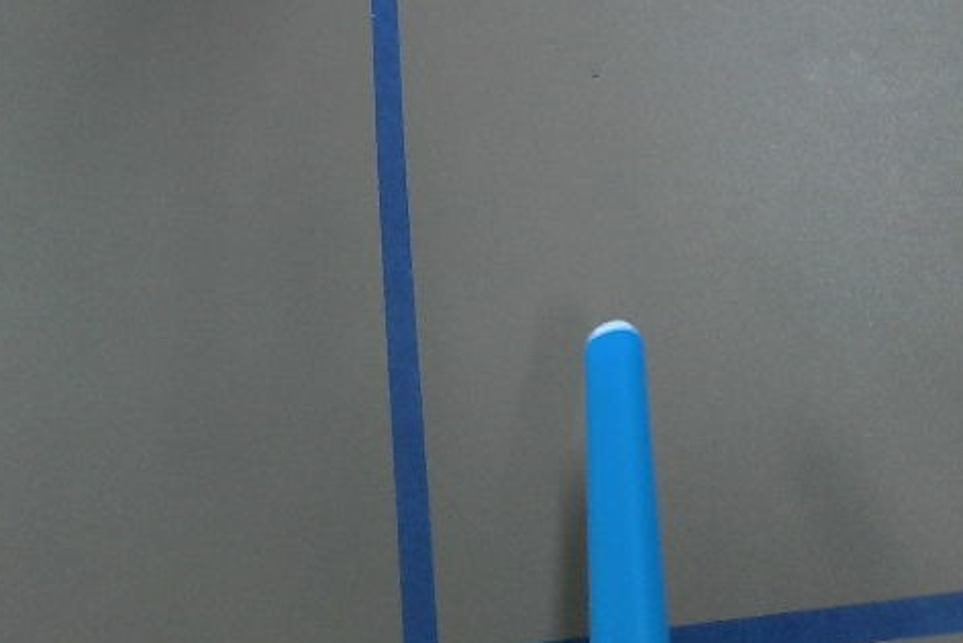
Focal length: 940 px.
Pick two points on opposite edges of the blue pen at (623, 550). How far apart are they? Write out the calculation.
Real size ≈ 1.4 cm
Edges: (590, 551), (660, 549)
Apparent size = √((660 − 590)² + (551 − 549)²) = 70 px
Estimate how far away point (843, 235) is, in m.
0.29
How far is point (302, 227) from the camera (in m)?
0.32
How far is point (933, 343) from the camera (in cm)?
27.7
